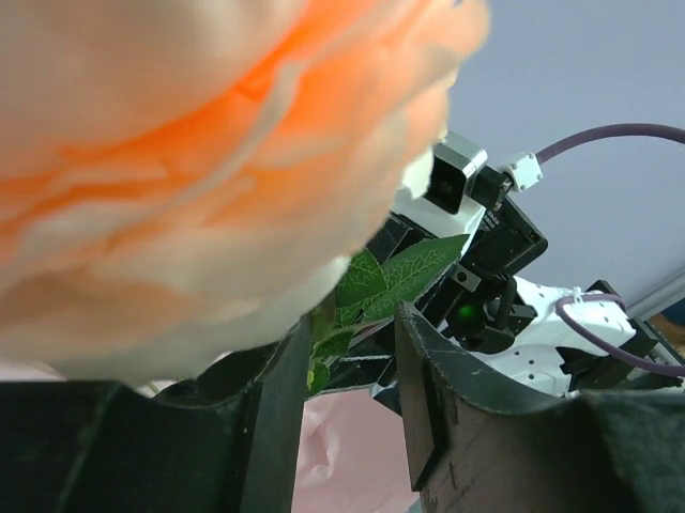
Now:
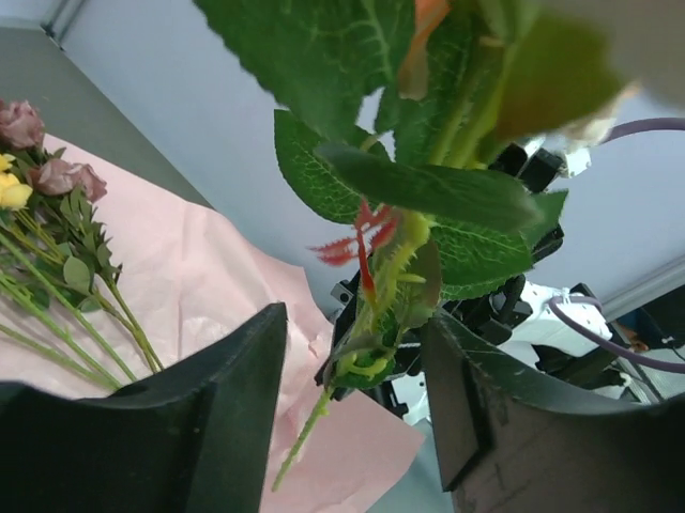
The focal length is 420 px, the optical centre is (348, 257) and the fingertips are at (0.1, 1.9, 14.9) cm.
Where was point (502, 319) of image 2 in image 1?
[499, 324]
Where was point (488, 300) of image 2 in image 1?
[482, 308]
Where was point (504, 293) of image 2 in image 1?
[499, 299]
